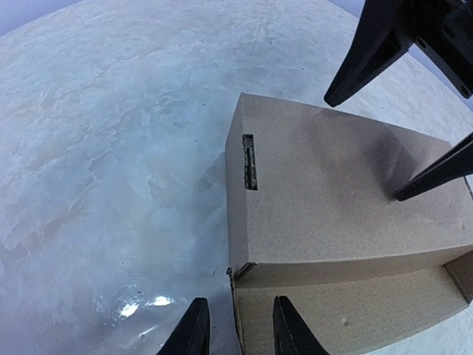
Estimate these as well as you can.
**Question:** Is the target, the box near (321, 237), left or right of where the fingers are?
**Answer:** Right.

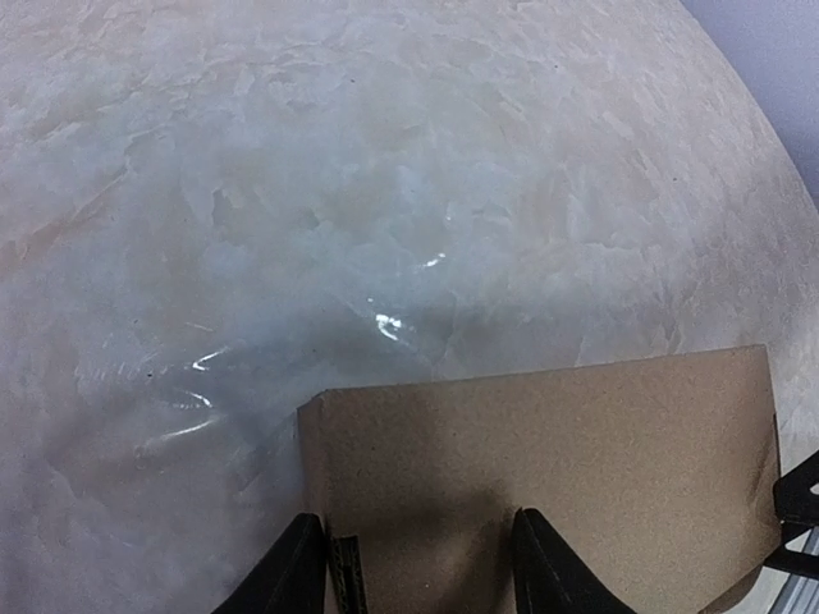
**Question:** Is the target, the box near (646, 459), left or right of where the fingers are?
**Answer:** Right.

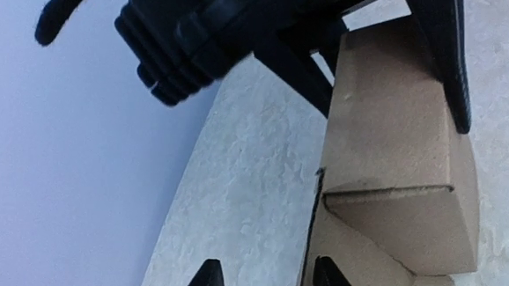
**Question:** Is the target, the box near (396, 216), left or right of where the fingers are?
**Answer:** Right.

